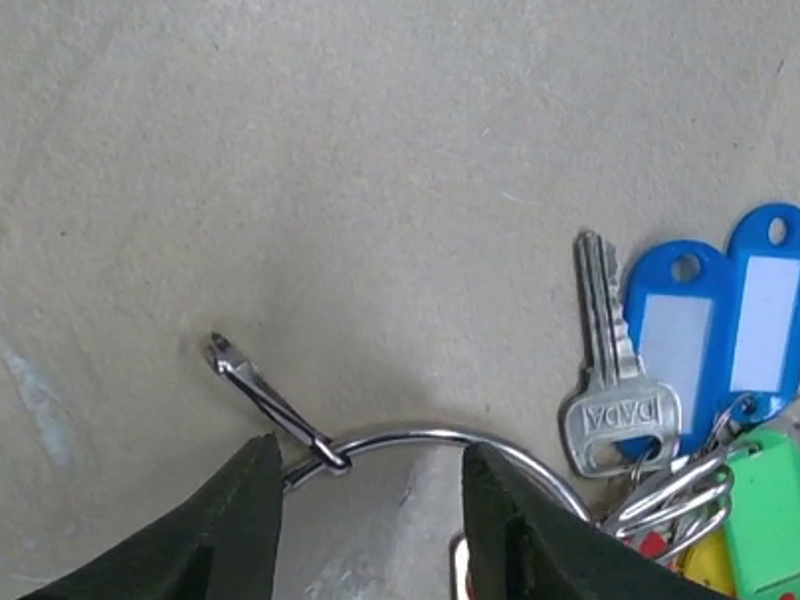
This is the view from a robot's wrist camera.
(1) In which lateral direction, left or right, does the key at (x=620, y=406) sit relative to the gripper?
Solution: Right.
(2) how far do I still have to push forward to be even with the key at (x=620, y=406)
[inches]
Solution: Approximately 0.7in.
